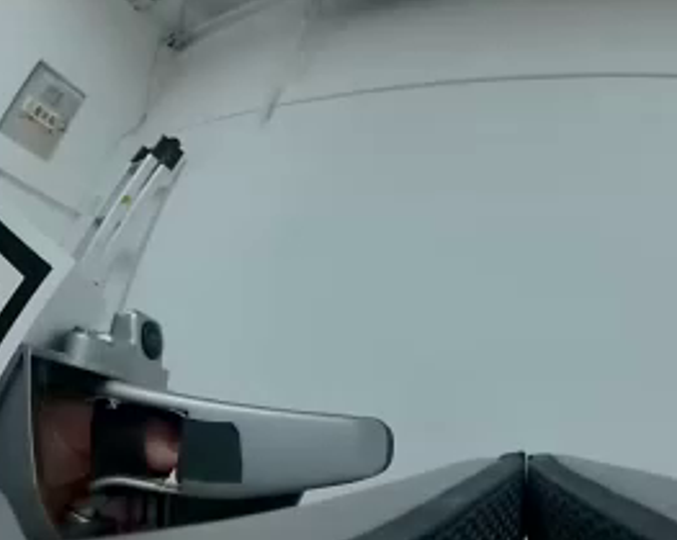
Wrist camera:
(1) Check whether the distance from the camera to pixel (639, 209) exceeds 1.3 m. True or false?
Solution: false
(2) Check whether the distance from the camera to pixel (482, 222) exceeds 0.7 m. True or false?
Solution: true
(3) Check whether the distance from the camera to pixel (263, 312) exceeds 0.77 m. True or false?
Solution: true
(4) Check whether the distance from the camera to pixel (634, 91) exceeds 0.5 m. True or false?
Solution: true
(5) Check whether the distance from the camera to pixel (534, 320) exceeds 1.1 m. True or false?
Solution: false
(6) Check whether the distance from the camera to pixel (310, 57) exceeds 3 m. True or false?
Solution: false
